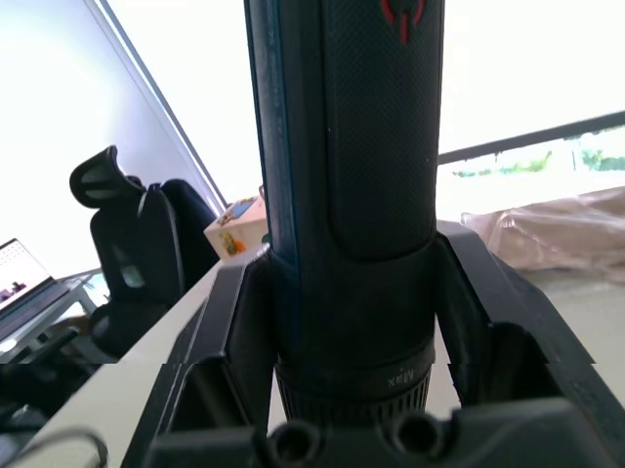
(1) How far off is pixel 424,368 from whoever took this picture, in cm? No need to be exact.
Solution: About 9 cm
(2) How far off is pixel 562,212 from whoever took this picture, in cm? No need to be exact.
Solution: About 51 cm
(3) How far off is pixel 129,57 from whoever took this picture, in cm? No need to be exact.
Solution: About 115 cm
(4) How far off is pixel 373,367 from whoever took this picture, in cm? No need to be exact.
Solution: About 8 cm
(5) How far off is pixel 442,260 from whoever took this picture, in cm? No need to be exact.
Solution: About 8 cm
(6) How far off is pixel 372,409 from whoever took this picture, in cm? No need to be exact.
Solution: About 9 cm
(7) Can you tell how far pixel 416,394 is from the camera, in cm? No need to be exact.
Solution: About 9 cm
